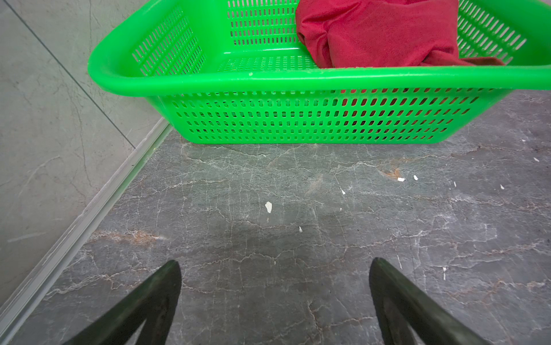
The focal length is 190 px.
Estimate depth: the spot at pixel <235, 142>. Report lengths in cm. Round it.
21
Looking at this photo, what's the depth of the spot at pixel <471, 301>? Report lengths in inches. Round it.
5
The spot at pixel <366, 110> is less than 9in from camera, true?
Yes
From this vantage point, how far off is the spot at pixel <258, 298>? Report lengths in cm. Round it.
14
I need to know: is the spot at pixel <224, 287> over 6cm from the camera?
Yes
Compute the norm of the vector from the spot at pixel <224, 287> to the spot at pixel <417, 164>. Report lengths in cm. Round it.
21
